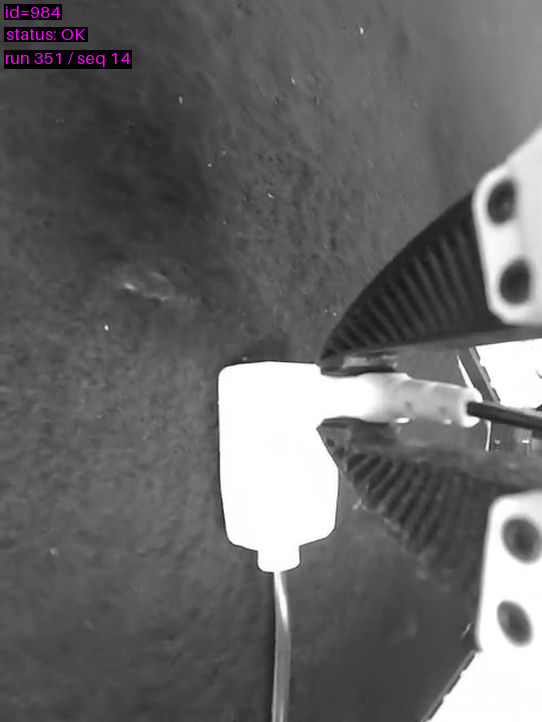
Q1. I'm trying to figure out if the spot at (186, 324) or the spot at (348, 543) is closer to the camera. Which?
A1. The spot at (186, 324)

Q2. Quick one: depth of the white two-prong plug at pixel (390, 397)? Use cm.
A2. Roughly 12.3cm

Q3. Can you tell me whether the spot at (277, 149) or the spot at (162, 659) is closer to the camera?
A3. The spot at (162, 659)

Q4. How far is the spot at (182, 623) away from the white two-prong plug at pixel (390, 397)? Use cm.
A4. Roughly 7.7cm

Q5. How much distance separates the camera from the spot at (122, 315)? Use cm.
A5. Roughly 11.9cm

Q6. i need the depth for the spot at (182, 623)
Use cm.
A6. Roughly 13.1cm

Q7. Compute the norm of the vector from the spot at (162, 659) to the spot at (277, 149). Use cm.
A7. Roughly 14.1cm

